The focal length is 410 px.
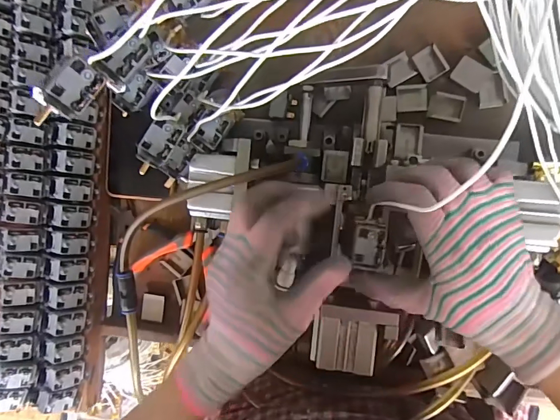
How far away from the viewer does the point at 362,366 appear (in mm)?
372

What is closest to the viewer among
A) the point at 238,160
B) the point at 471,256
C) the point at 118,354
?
the point at 471,256

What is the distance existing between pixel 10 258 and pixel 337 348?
0.34 meters

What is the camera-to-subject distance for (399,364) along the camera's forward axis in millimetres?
404

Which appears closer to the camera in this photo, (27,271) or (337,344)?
(337,344)

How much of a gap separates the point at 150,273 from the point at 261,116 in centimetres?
22.0

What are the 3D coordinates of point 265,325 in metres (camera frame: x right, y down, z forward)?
(-0.010, 0.078, 0.278)

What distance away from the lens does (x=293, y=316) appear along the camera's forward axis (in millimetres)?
277

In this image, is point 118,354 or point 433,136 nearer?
point 433,136

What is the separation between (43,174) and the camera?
430 millimetres

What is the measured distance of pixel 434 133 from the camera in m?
0.42

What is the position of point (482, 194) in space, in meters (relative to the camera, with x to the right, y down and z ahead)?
(0.138, -0.010, 0.278)

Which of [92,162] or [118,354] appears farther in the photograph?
[118,354]

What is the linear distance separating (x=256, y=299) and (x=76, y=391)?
0.30 metres

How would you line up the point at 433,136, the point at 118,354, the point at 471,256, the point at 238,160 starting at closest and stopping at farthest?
the point at 471,256
the point at 238,160
the point at 433,136
the point at 118,354

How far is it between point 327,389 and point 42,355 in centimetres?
30.1

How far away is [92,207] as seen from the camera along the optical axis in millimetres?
441

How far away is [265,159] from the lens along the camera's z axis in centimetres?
43.3

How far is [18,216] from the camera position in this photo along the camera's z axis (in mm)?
420

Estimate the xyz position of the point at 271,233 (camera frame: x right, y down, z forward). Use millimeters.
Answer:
(-6, 16, 269)

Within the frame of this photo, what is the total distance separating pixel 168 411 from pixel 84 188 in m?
0.24

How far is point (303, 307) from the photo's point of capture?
0.28 meters
